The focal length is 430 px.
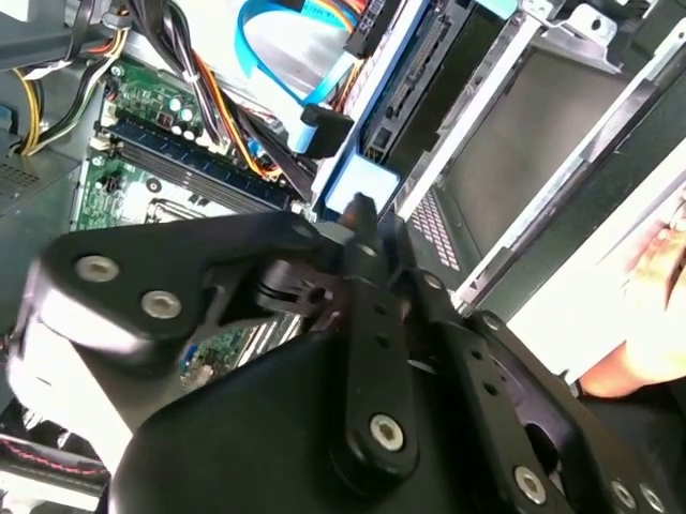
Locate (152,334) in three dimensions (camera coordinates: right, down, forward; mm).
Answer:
(-29, 12, 64)

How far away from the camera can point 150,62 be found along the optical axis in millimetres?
290

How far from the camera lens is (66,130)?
0.302 m

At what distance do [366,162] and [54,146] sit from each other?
281mm

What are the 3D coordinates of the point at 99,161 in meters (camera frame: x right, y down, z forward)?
(-0.184, -0.071, 0.319)

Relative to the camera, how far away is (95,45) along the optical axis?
248 mm

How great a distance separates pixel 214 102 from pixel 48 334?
0.205 metres

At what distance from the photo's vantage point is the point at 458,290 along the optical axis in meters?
0.194

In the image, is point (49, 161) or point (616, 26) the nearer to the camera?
point (616, 26)

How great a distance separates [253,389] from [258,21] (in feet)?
0.932

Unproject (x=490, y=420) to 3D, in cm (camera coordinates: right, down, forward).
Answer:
(2.7, 3.0, 7.6)

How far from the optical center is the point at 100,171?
12.82 inches

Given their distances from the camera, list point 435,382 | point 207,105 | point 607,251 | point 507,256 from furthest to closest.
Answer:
point 607,251 → point 207,105 → point 507,256 → point 435,382

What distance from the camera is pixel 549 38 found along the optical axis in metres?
0.181

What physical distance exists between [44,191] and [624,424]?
2.171 feet

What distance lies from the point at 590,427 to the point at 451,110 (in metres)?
0.121

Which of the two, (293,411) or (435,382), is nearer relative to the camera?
(293,411)

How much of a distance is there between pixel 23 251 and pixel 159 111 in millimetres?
141

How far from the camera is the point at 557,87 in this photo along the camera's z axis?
0.223 meters

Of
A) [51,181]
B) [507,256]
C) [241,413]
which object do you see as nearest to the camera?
[241,413]

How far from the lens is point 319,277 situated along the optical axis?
11.1 cm

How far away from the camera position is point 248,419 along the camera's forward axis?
6.3 cm

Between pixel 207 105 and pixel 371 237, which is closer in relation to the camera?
pixel 371 237
